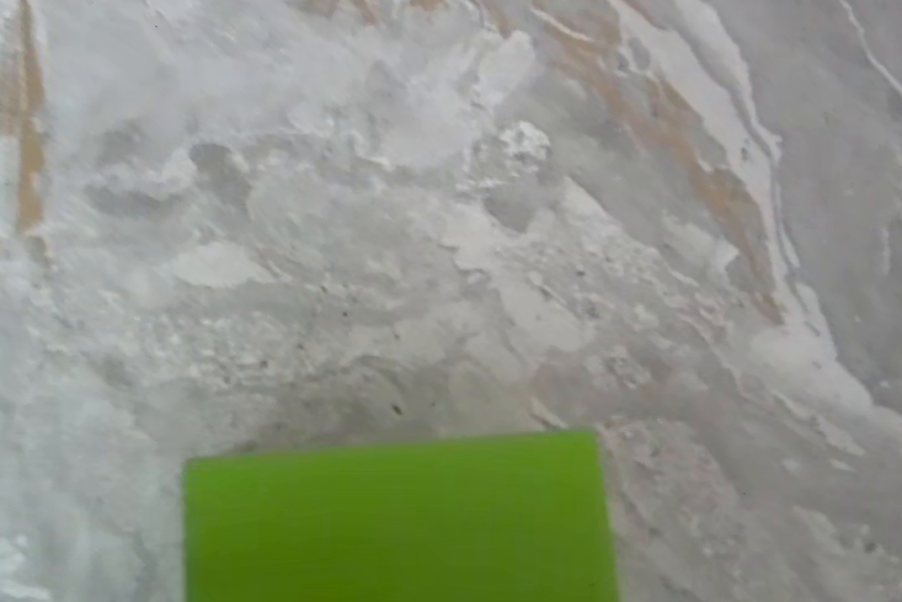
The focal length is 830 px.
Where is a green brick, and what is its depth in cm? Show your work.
Location: (403, 557)
Endpoints: (183, 579), (615, 547)
Apparent size = √((615 - 183)² + (579 - 547)²) = 433 px
Physical size ≈ 6.0 cm
Distance = focal length × physical size / apparent size = 830 × 6.0 / 433 = 11.5 cm
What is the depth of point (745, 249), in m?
0.157
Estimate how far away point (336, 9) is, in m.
0.170
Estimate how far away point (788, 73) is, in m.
0.166
